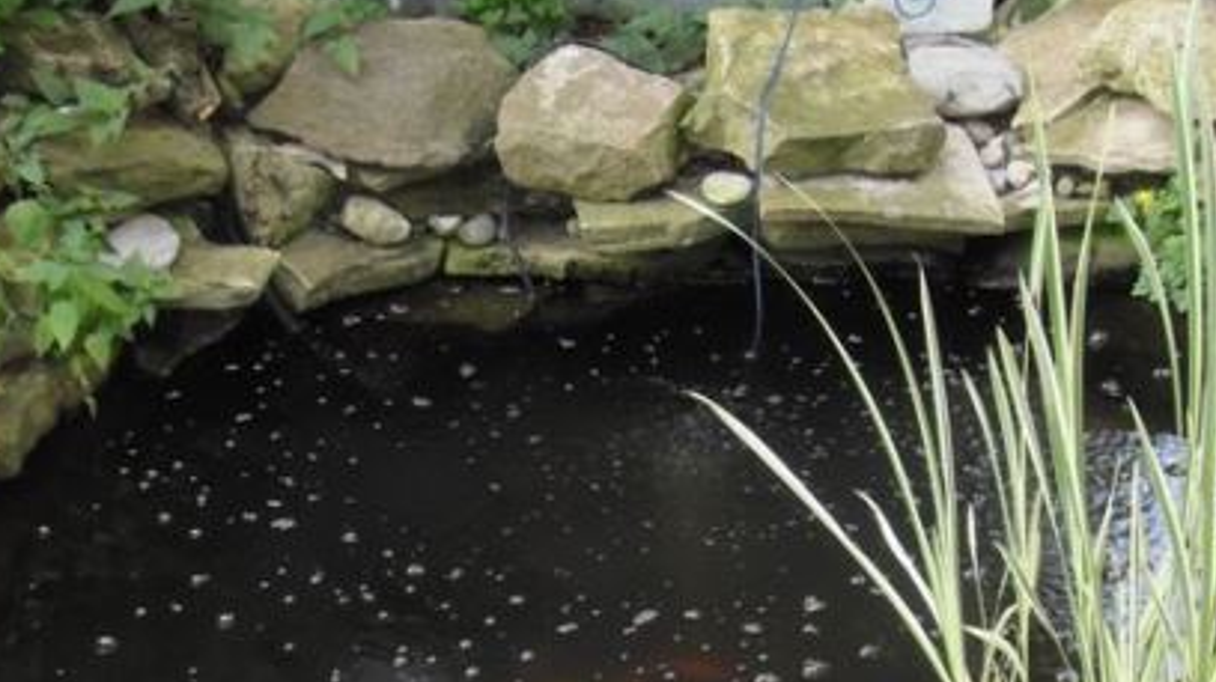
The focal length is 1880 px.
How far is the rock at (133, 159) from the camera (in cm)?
388.8
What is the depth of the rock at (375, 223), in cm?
379.2
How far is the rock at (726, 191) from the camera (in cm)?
384.5
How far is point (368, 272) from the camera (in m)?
3.675
